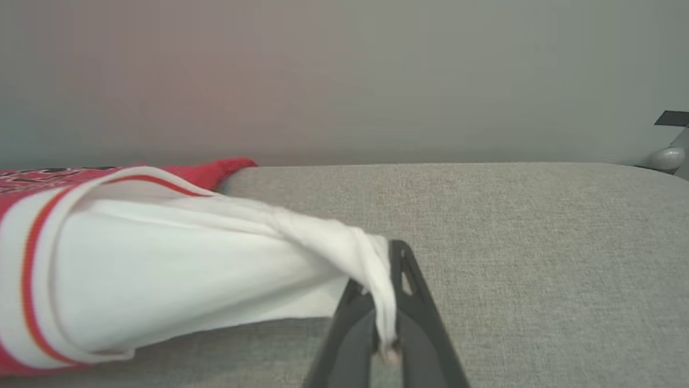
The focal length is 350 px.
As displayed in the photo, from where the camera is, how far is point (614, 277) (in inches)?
7.18

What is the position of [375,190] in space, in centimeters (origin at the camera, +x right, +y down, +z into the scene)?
(2.1, -0.2, 23.3)

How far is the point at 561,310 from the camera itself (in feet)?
0.56

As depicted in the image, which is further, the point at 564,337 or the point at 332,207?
the point at 332,207

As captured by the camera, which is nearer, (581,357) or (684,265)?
(581,357)

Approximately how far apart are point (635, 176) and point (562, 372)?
0.18 meters

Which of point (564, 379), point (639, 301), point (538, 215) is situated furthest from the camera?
point (538, 215)

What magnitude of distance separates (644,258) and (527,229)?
0.07 meters

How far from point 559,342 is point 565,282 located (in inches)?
1.43

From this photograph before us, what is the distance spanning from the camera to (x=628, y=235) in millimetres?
202

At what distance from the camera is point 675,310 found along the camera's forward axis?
170 millimetres

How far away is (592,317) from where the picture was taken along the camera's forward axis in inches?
6.61

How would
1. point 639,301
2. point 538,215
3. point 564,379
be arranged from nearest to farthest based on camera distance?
point 564,379, point 639,301, point 538,215

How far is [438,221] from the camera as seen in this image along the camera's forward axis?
8.35 inches

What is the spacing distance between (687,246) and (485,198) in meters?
0.13

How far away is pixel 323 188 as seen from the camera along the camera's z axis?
238 mm

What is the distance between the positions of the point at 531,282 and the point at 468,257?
0.04 meters

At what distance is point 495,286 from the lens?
181 mm

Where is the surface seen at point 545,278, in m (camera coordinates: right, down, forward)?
(0.113, 0.047, 0.183)

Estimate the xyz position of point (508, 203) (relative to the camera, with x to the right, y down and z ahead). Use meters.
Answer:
(0.107, 0.007, 0.219)

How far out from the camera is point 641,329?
16.3 centimetres

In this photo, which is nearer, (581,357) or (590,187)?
(581,357)
